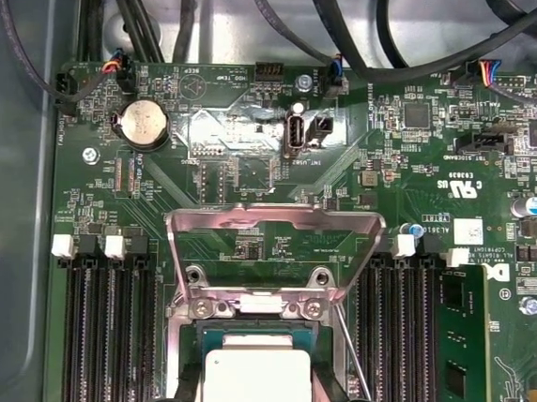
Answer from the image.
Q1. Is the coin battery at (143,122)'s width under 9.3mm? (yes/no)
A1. no

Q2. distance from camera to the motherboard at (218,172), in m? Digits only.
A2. 0.167

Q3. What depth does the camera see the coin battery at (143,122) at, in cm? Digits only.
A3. 16.1

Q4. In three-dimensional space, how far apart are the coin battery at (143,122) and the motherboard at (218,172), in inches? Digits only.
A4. 1.5

